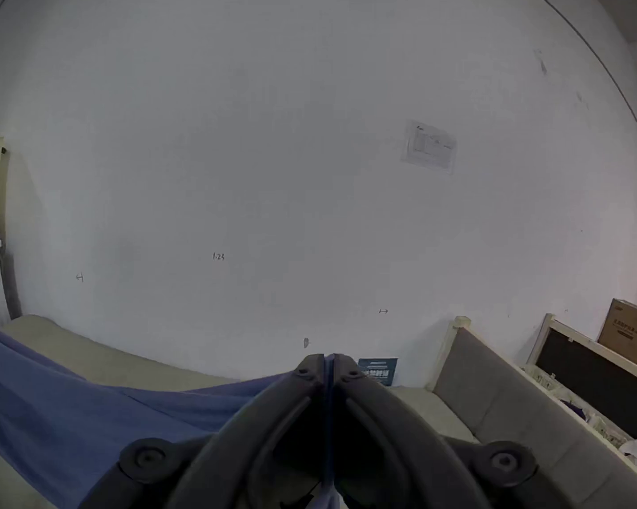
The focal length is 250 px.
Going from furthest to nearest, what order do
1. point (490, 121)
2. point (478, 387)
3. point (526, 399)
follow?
1. point (490, 121)
2. point (478, 387)
3. point (526, 399)

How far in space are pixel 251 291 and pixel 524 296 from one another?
1329 mm

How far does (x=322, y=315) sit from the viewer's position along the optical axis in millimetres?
892

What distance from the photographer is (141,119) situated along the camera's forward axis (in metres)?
0.658

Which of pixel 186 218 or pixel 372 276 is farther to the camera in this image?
pixel 372 276

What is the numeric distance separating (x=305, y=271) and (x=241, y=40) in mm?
850

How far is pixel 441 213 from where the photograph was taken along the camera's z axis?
866 mm

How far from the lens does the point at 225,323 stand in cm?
85.1

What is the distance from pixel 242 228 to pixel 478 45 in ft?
4.234

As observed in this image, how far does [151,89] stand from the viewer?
637mm

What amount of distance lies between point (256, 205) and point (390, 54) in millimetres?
738

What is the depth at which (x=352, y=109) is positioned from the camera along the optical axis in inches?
29.44

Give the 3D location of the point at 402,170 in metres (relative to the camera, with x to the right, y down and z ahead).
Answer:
(0.288, -0.291, 0.814)

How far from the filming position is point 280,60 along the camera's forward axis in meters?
0.678

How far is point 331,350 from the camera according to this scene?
929 mm

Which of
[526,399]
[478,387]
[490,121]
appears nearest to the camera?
[526,399]

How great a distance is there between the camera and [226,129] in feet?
2.342

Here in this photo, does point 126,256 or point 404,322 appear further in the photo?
point 404,322

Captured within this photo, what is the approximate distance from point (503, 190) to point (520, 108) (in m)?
0.455

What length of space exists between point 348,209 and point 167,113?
2.328 ft

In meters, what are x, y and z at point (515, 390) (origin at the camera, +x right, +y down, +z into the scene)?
(0.584, 0.418, 0.534)

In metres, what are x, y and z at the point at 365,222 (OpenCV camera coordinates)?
(0.159, -0.107, 0.838)

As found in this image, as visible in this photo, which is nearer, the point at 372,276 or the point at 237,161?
the point at 237,161
